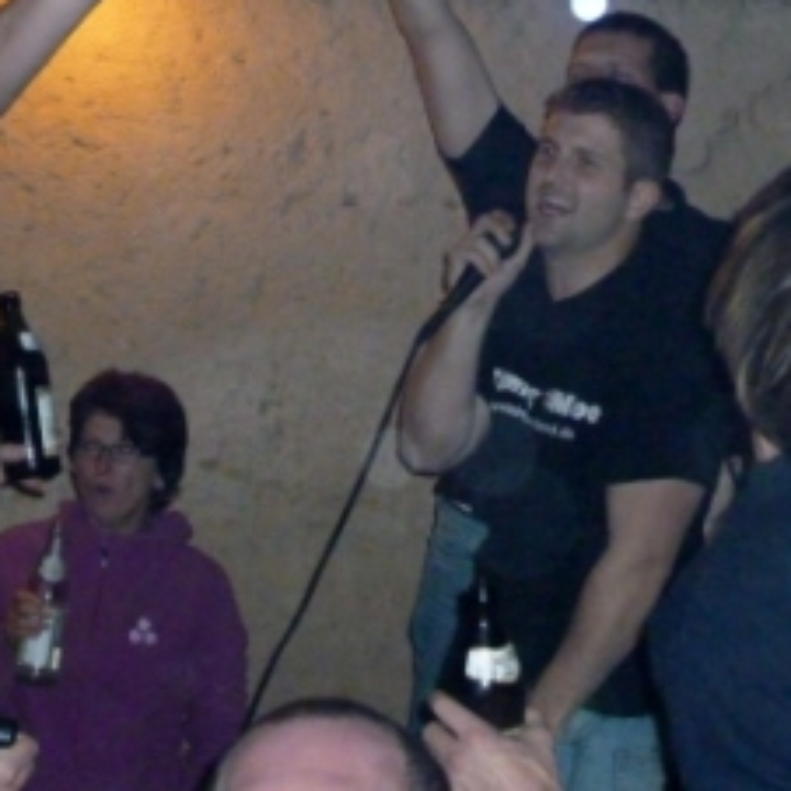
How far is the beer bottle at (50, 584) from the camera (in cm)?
410.0
